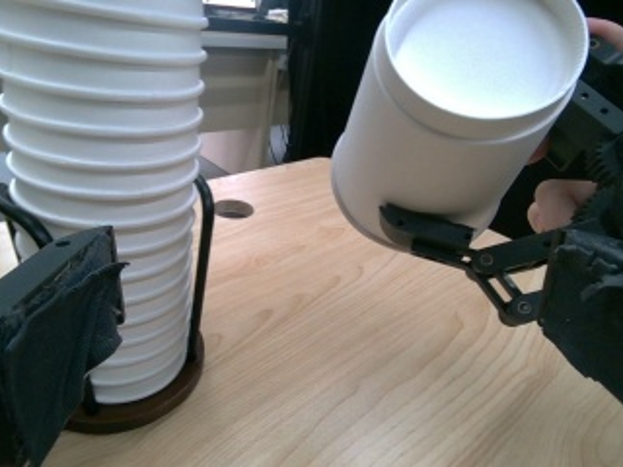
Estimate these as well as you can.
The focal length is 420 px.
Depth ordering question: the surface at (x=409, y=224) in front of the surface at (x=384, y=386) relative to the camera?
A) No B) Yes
B
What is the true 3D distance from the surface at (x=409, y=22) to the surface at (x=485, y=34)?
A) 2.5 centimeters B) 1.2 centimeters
A
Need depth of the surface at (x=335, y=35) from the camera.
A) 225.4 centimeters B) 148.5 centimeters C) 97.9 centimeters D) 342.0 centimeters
B
